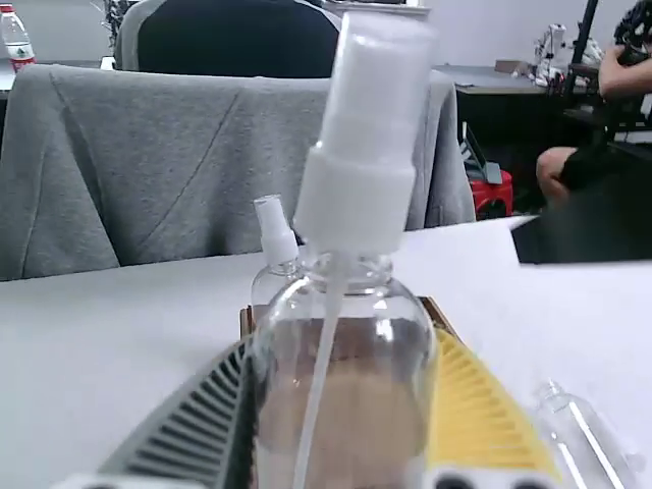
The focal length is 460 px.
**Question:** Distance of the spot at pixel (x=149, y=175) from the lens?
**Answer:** Roughly 50.9 cm

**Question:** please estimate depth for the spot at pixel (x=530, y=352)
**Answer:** Roughly 42.9 cm

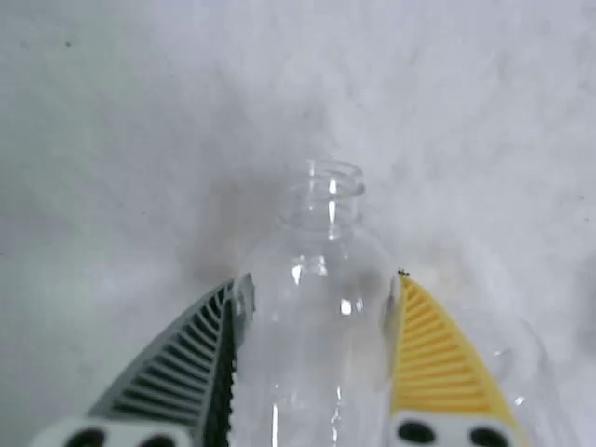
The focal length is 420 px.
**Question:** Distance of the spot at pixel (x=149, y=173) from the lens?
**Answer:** Roughly 12.6 cm

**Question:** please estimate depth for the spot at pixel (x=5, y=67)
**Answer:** Roughly 11.8 cm

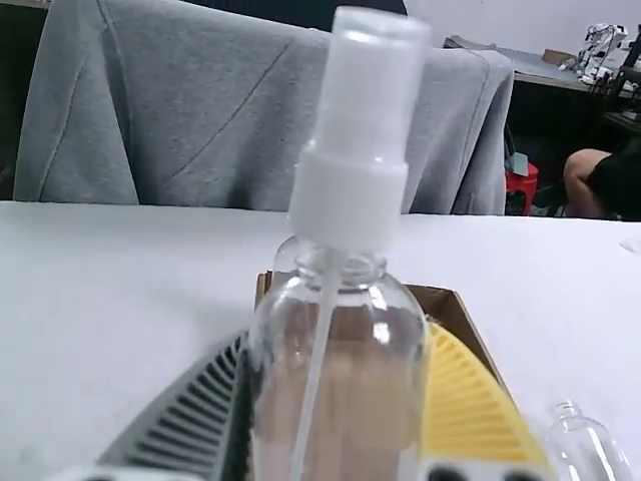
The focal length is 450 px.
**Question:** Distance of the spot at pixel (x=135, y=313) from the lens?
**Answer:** Roughly 37.1 cm

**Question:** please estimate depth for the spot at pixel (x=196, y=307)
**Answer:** Roughly 38.7 cm

